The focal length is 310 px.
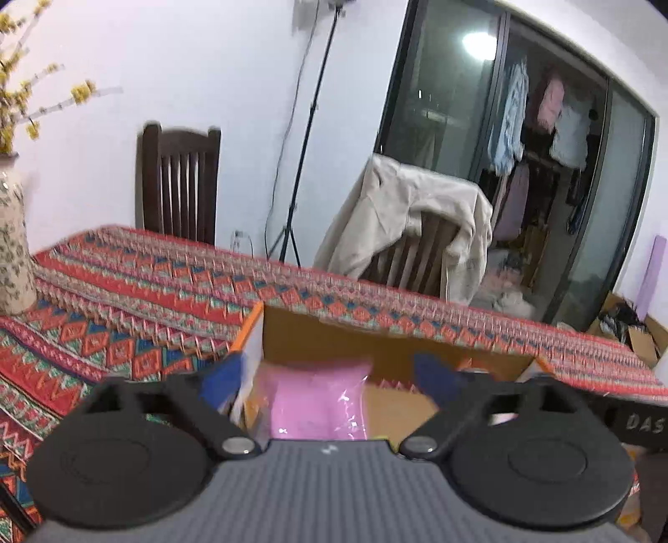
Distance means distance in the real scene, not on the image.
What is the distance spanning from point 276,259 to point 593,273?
258.1 cm

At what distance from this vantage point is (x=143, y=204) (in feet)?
2.127

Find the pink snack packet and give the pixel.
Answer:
(317, 403)

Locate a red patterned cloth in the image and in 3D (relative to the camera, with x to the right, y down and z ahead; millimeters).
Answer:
[146,301], at (-241, 30, 360)

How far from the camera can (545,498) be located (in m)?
0.034

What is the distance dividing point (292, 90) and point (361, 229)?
35.71 inches

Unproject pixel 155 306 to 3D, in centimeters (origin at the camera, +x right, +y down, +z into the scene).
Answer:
(-22.3, 3.6, 35.4)

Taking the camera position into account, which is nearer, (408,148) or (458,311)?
(458,311)

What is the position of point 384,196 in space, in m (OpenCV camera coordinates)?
(0.185, -0.279, 1.033)

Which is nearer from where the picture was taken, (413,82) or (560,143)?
(413,82)

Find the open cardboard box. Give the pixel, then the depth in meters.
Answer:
[388,341], 0.304 meters

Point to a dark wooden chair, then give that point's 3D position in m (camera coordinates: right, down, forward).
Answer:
(180, 184), at (-0.432, -0.270, 0.798)

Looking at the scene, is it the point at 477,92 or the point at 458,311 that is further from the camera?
the point at 477,92

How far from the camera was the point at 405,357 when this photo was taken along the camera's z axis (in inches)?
12.22

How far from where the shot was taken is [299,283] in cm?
51.1

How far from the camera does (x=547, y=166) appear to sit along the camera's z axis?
8.652ft

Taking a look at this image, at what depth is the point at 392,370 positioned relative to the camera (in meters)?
0.318

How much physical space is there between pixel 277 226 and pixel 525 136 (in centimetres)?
244.5

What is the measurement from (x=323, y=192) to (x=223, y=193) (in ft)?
2.270

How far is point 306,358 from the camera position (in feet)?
1.038

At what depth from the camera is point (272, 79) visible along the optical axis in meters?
1.212
